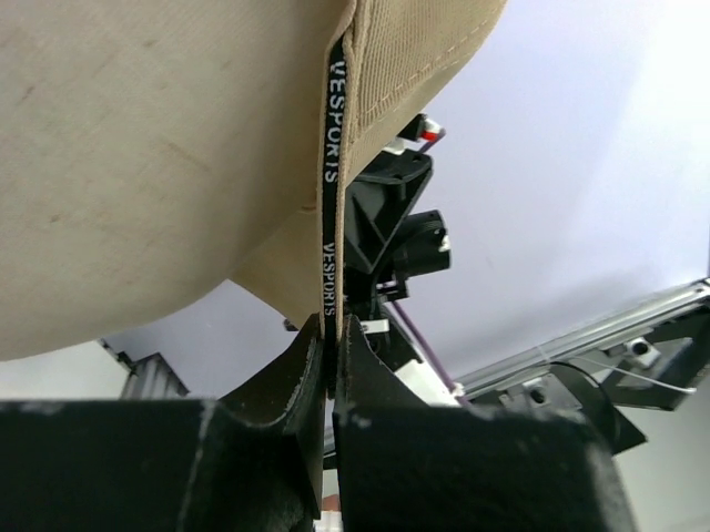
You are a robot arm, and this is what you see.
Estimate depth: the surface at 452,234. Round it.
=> 66 centimetres
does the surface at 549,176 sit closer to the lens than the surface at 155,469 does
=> no
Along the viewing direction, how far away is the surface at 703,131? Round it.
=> 65 centimetres
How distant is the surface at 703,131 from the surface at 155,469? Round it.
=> 85 centimetres
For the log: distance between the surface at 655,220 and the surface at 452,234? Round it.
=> 35 centimetres
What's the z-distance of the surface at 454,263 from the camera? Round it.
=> 69 centimetres
